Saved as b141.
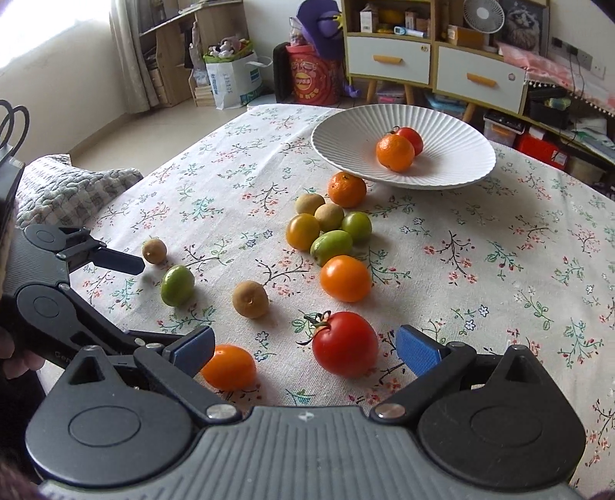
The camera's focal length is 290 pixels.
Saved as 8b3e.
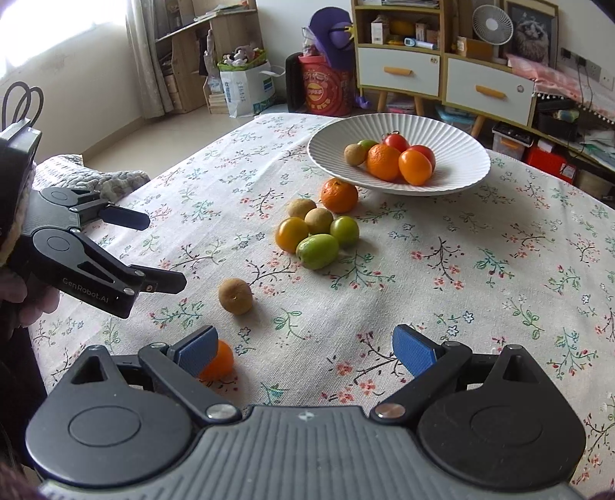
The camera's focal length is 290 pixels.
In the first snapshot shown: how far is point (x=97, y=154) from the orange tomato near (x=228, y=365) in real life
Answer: Just about 207.3 centimetres.
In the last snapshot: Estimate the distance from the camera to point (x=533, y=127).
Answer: Maybe 76.1 centimetres.
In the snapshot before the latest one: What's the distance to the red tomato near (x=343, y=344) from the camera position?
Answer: It's about 15.3 centimetres away.
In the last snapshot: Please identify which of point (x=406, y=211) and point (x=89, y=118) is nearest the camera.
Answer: Closer: point (x=406, y=211)
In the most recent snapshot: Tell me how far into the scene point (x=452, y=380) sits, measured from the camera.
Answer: Approximately 6.9 centimetres.
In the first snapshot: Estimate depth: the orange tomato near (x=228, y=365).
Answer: I'd say 15.8 centimetres.
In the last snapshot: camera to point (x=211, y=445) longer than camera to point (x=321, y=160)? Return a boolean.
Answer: False
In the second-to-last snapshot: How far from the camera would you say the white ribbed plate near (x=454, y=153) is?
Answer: It's about 28.9 centimetres away.
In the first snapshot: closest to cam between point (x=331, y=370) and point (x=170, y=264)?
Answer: Point (x=331, y=370).
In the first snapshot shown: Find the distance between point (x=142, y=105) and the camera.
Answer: Estimated at 171.3 centimetres.
